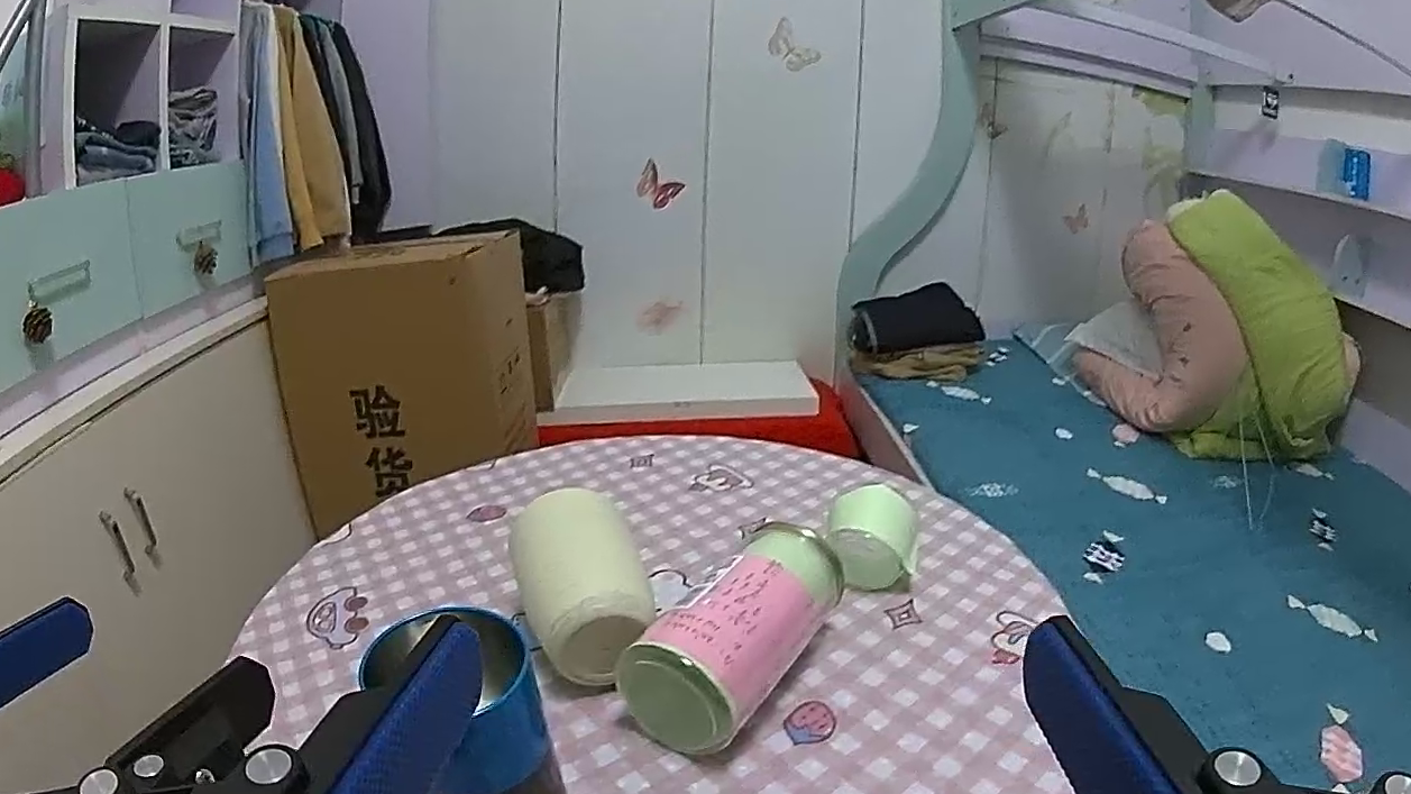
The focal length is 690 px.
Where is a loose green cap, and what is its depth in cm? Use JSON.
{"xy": [873, 537], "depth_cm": 43.3}
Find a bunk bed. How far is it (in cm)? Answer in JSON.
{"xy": [1256, 481], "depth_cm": 117.7}
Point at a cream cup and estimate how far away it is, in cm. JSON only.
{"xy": [582, 584], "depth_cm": 35.0}
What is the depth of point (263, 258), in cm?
110.9
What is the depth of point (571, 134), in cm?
165.6
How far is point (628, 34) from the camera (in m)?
1.568
